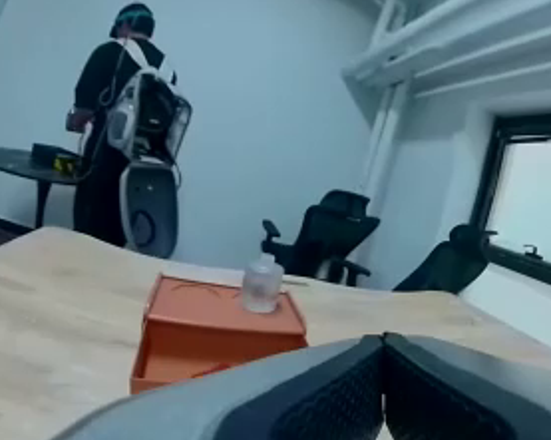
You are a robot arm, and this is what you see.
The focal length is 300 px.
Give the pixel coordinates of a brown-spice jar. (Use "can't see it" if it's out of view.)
can't see it
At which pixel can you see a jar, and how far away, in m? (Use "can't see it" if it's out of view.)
(261, 281), 0.500 metres
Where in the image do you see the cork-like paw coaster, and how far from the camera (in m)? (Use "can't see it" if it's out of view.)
can't see it
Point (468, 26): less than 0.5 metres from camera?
Nope
